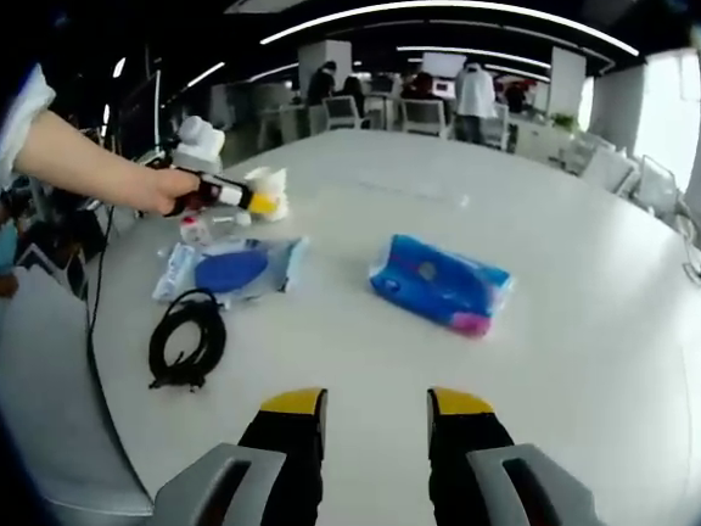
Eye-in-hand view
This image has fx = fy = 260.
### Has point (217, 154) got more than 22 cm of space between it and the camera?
yes

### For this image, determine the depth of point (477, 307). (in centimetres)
22.6 cm

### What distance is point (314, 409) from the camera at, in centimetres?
8.6 cm

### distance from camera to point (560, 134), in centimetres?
189.6 cm

